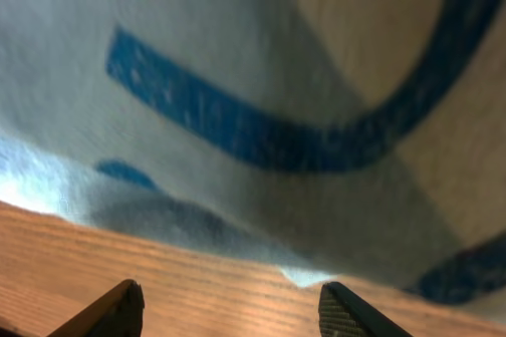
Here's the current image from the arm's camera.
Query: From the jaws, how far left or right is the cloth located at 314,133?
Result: 2.5 centimetres to the right
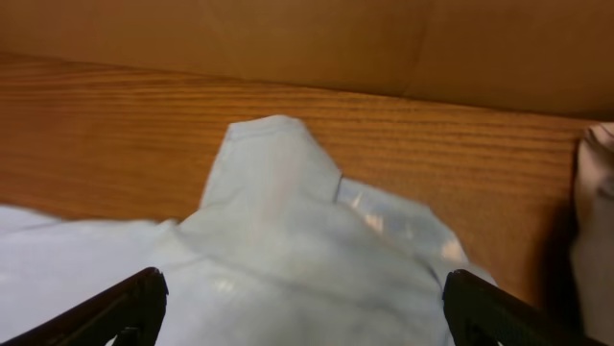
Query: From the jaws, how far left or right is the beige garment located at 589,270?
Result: 13.7 centimetres to the right
